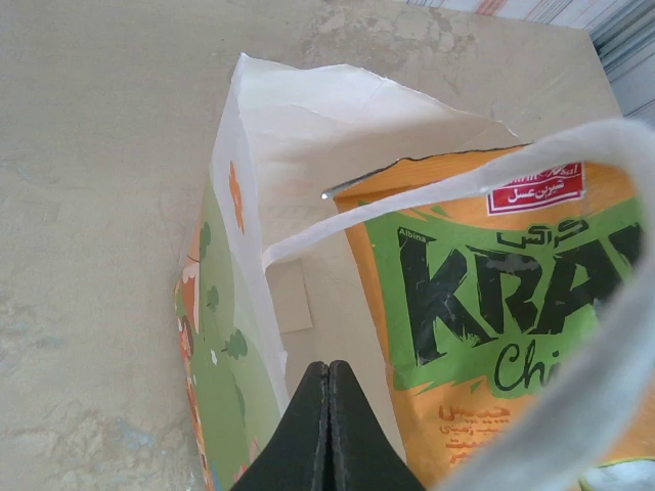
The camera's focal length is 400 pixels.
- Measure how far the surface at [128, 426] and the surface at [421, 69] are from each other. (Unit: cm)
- 52.9 cm
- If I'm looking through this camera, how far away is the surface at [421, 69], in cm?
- 54.0 cm
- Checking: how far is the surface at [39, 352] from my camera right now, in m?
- 0.307 m
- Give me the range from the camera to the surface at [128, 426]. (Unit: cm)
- 31.2 cm
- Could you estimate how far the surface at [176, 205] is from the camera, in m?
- 0.376 m
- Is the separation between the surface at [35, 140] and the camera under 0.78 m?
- Yes
